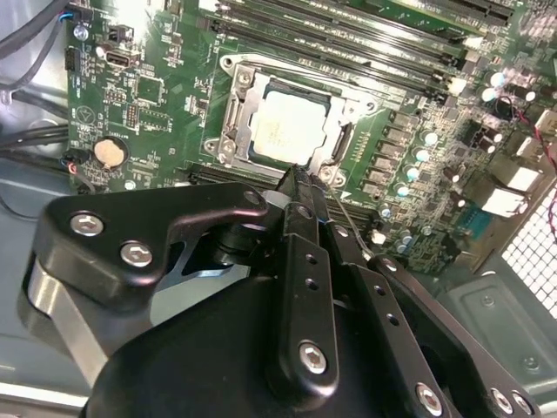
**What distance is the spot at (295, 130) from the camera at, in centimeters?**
Roughly 22 cm.

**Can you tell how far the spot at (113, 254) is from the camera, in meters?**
Roughly 0.07 m from the viewpoint.

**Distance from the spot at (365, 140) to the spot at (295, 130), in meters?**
approx 0.05 m

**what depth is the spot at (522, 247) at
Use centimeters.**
Around 22 cm.

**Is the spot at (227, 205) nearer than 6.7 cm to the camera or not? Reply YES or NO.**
NO

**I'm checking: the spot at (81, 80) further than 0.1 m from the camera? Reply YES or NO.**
YES

